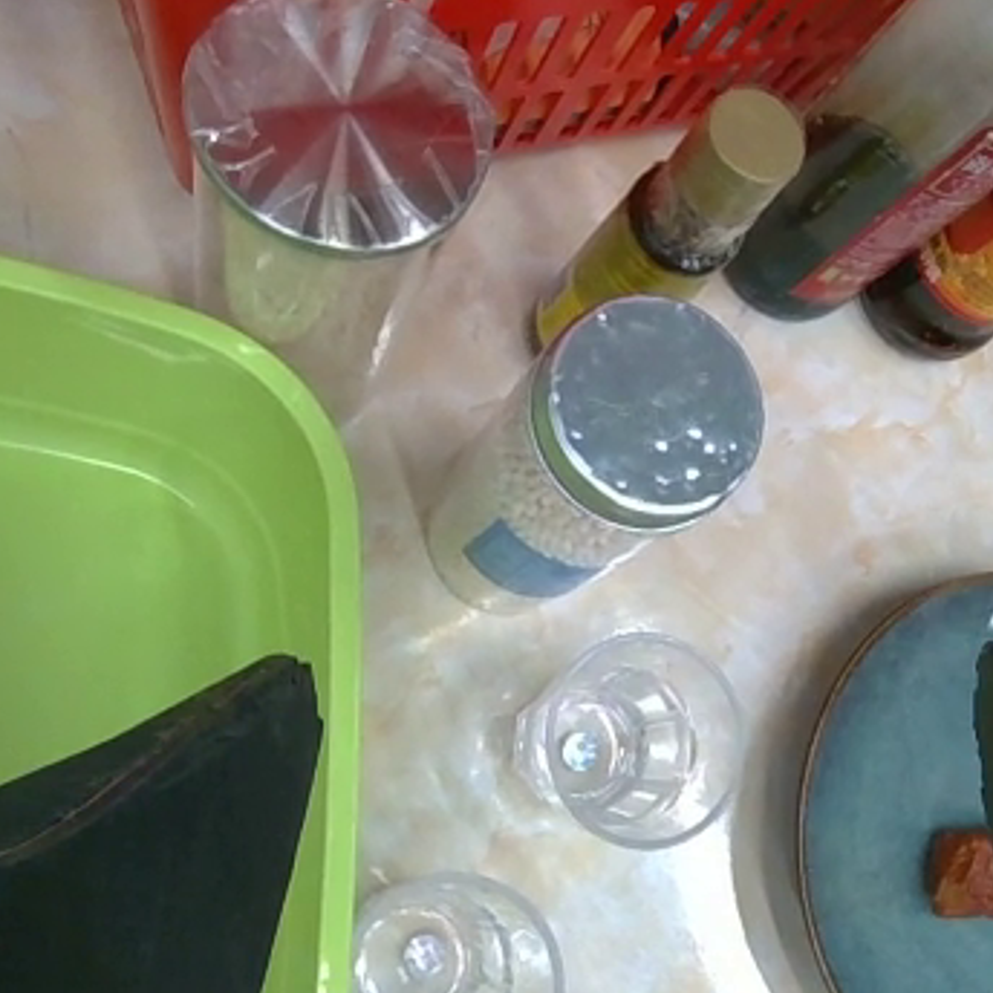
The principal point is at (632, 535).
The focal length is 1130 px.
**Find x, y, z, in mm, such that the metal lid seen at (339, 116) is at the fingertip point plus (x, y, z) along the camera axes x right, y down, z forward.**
(-67, -114, 104)

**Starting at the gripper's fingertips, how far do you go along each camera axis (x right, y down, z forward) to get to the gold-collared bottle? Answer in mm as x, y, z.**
(15, -109, 163)

